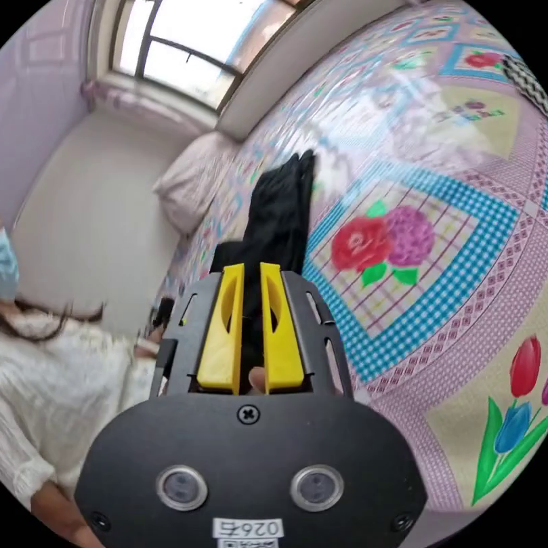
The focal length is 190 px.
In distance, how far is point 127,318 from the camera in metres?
1.603

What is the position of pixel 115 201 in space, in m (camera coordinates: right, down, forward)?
(-1.598, -0.745, 1.430)

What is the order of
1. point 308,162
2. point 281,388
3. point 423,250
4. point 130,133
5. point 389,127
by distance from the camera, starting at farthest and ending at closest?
1. point 130,133
2. point 308,162
3. point 389,127
4. point 423,250
5. point 281,388

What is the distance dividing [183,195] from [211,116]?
0.936m

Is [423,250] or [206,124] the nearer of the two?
[423,250]

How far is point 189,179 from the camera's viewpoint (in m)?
1.373

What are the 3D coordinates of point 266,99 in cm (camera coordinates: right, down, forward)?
(-2.0, -141.4, 116.2)

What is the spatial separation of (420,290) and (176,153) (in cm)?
237.1

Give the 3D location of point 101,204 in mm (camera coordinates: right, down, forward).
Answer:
(-1732, -713, 1346)

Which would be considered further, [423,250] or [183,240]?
[183,240]

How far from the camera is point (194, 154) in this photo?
1.402m

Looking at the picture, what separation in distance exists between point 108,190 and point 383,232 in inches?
90.57

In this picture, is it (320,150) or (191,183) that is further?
(191,183)

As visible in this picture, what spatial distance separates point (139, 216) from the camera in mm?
1580

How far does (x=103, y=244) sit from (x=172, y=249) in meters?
0.741

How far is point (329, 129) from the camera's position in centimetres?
43.7

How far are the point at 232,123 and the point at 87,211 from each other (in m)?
1.698

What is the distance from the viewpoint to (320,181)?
390mm

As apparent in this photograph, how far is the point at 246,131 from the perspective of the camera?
1.500 meters

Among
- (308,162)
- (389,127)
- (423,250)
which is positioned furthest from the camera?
(308,162)

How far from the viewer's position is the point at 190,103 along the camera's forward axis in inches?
51.83

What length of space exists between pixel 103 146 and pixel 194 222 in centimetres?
150.6

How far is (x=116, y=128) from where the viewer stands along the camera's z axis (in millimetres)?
1279
